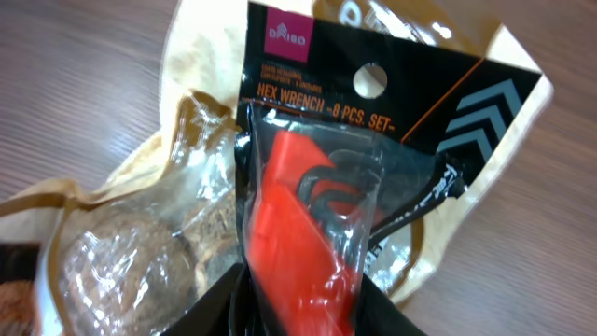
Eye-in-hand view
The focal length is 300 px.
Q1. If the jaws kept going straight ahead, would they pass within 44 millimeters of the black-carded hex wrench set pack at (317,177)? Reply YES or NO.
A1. YES.

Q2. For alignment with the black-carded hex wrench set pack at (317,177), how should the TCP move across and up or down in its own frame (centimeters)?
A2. Right 0.7 centimeters / up 3.1 centimeters.

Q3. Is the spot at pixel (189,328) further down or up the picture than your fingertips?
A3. Down.

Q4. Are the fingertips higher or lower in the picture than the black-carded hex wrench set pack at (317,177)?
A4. Lower.

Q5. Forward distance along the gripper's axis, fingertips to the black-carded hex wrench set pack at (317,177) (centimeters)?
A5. Roughly 0.8 centimeters.

